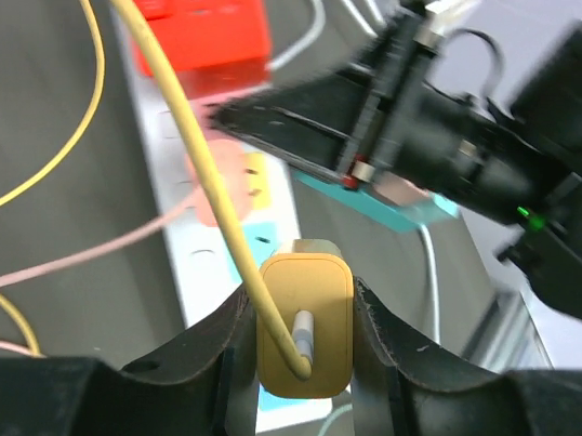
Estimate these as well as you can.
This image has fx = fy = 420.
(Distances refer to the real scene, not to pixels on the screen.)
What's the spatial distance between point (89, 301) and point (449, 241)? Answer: 42.4 cm
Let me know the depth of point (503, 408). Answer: 3.6 cm
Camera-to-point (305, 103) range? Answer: 24.2 cm
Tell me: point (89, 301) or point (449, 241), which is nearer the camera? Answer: Point (89, 301)
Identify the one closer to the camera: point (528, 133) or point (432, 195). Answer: Point (528, 133)
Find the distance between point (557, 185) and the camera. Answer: 24.9 cm
